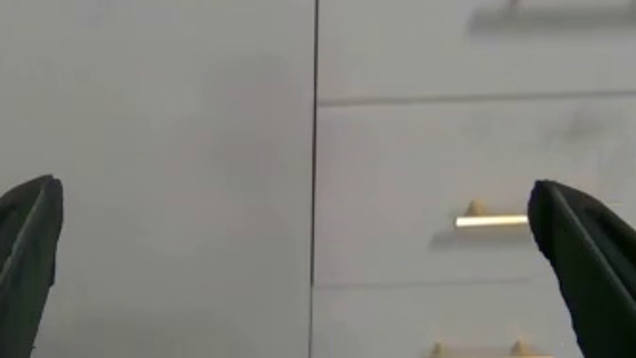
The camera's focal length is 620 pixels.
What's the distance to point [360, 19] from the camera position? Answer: 46.5 cm
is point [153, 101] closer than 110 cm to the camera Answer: yep
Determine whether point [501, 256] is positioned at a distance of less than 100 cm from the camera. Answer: yep
